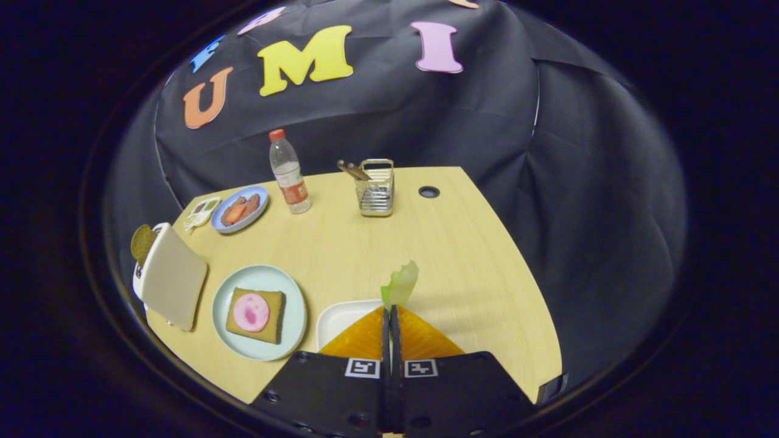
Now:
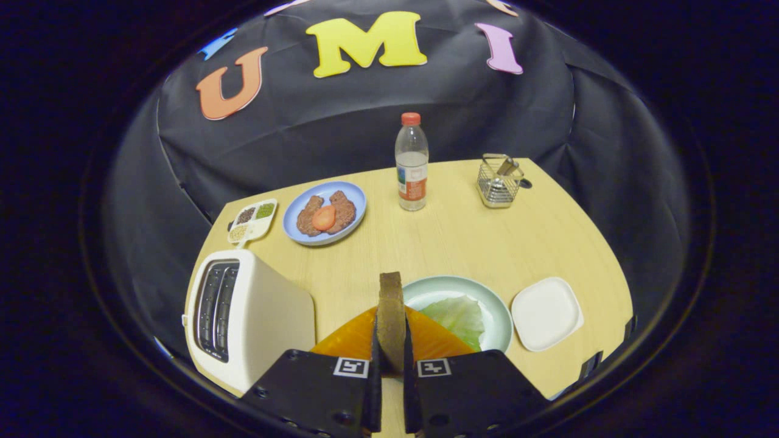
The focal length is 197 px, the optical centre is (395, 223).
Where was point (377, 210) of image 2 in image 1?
[273, 211]
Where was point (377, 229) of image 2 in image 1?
[262, 226]
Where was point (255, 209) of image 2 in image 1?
[206, 203]
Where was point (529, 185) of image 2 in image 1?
[436, 194]
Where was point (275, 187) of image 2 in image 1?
[228, 187]
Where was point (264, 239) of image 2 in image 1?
[203, 226]
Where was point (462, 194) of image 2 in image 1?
[347, 201]
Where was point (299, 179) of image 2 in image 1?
[245, 182]
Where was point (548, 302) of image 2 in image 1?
hidden
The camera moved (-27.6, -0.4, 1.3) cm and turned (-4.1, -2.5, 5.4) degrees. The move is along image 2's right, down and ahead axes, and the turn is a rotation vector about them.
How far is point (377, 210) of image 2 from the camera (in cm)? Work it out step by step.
Match in image 1: (273, 211)
Lens distortion: too large to triangulate
Depth ~ 45.7 cm
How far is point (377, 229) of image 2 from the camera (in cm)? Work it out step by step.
Match in image 1: (262, 226)
Lens distortion: too large to triangulate
Depth ~ 41.4 cm
